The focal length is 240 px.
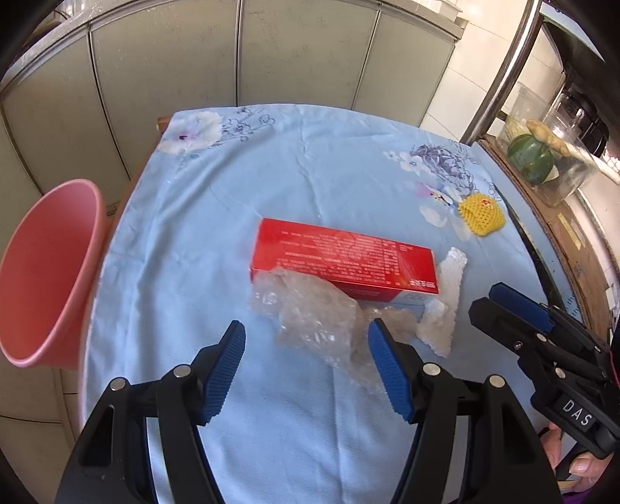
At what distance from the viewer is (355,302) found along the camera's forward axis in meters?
0.128

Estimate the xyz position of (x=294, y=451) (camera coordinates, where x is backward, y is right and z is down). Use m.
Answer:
(-0.112, -0.009, 0.114)

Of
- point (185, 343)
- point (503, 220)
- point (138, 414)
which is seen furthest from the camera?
point (503, 220)

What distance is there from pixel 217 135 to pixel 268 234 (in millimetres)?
177

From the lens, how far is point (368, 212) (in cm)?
21.7

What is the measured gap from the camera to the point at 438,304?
6.35 inches

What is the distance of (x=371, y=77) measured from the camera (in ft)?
1.978

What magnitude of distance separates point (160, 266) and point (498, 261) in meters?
0.346

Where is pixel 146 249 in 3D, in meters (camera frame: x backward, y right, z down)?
(-0.158, -0.129, -0.011)

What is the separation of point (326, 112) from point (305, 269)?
249 millimetres

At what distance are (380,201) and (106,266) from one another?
0.258m

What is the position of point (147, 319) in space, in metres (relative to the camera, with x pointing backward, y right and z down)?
(-0.134, -0.111, 0.039)

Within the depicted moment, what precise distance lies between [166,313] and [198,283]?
3.3cm

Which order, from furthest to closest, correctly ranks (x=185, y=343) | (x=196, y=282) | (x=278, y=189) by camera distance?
(x=278, y=189)
(x=196, y=282)
(x=185, y=343)

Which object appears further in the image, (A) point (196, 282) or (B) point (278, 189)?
(B) point (278, 189)

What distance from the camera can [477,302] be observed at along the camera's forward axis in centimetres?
11.2

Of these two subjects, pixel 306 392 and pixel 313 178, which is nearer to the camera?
pixel 306 392

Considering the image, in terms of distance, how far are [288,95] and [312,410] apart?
0.768 meters

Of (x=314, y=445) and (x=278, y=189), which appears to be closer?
(x=314, y=445)

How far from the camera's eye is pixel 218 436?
10.9 cm

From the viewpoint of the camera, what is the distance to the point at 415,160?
11.14 inches

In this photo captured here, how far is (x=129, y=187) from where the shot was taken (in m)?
0.183

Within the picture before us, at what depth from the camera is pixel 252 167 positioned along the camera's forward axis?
222mm
